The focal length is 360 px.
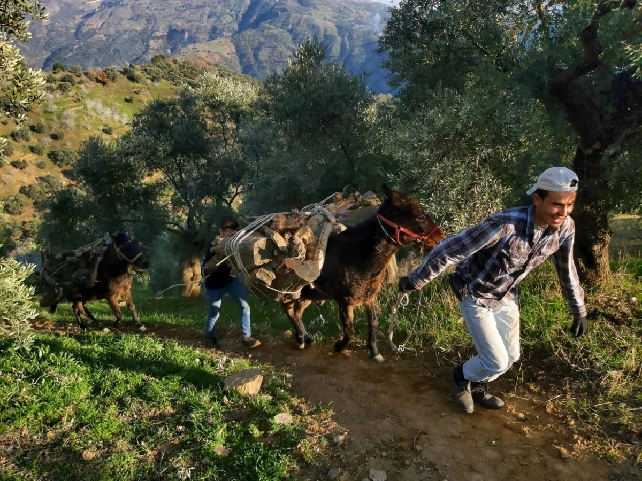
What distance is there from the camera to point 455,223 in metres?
6.88

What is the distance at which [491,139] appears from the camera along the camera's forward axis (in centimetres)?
651

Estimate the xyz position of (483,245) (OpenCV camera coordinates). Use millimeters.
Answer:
(1522, 48, 3414)

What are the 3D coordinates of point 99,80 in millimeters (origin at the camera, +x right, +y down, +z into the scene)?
(-33469, -24161, 55094)

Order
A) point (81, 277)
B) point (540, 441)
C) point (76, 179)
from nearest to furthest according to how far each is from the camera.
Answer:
point (540, 441), point (81, 277), point (76, 179)

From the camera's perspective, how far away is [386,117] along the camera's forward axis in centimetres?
1118

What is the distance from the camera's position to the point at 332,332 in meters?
7.27

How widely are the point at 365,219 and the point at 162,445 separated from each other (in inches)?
161

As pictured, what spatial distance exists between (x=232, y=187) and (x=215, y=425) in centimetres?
1572

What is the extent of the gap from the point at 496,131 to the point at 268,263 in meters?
4.66

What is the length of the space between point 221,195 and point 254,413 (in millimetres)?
14930

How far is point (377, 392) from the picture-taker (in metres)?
4.92

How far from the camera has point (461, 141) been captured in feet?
22.0

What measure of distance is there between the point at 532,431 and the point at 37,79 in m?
7.19

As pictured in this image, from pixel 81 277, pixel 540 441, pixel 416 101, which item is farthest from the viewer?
pixel 416 101

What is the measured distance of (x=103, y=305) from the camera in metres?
14.5

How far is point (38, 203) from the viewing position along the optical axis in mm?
20266

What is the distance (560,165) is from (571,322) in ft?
11.0

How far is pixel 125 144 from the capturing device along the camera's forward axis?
1694cm

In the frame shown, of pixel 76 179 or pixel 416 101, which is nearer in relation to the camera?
pixel 416 101

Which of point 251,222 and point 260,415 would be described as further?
point 251,222

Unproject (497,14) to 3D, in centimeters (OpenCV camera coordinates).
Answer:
(351, -449, 722)

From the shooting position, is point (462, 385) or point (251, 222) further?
point (251, 222)
